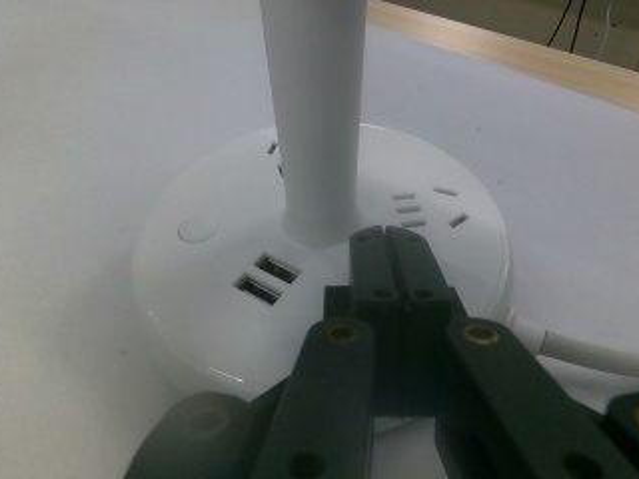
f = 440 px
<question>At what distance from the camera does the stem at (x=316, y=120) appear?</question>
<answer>Approx. 84 mm</answer>
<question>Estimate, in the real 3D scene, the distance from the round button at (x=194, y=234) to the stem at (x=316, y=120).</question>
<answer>Approx. 65 mm</answer>
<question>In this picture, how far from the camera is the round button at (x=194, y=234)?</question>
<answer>Approx. 132 mm</answer>
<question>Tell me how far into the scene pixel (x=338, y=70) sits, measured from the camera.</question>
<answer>Approx. 77 mm</answer>
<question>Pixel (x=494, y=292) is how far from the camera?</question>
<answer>Approx. 113 mm</answer>
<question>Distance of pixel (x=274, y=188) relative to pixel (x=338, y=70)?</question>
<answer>Approx. 72 mm</answer>
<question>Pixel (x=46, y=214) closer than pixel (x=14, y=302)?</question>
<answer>No</answer>
